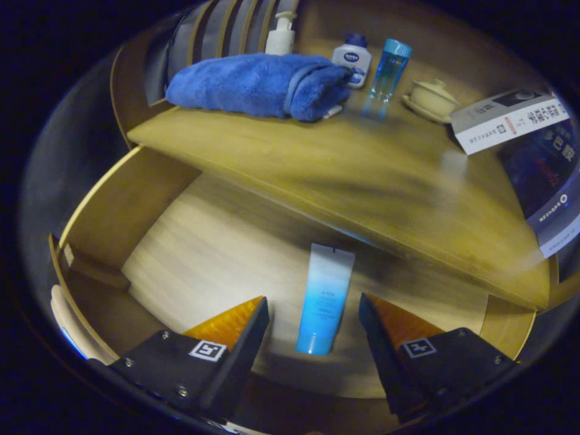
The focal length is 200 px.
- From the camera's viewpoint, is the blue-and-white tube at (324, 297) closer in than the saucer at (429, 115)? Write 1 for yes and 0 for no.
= 1
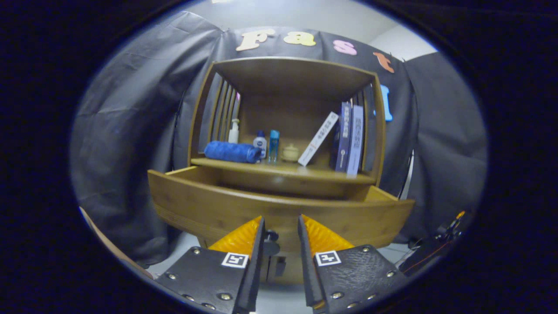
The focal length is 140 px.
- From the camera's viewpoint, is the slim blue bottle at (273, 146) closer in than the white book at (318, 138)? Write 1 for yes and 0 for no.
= 0
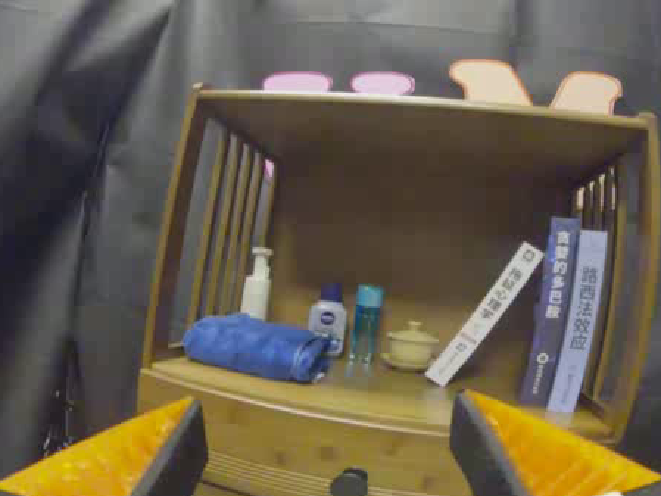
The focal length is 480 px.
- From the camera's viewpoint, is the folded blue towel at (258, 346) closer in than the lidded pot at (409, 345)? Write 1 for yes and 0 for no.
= 1
